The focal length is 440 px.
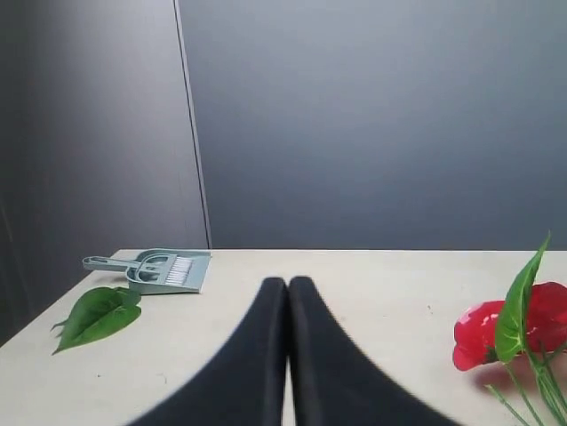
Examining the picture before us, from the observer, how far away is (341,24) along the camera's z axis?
0.815 m

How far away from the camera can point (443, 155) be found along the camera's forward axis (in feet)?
2.839

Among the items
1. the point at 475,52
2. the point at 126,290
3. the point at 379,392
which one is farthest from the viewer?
the point at 475,52

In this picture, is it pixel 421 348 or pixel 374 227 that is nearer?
pixel 421 348

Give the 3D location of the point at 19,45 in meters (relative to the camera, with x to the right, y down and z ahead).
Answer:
(-0.544, -0.346, 0.897)

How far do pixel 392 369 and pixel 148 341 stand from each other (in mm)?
269

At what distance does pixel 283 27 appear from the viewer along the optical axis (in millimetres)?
837

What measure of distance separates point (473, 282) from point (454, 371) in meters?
0.187

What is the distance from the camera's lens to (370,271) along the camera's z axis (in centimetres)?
63.3

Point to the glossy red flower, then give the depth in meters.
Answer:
(479, 333), 0.390 meters

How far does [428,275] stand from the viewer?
614 millimetres

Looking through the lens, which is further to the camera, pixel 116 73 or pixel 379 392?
pixel 116 73

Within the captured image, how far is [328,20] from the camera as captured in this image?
2.678ft

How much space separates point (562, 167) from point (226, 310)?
0.688 meters

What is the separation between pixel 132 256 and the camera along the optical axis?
0.703m

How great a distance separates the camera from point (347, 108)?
2.855 ft

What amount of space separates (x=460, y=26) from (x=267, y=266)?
553 mm

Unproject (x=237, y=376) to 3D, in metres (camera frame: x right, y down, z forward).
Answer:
(-0.007, 0.026, 0.073)
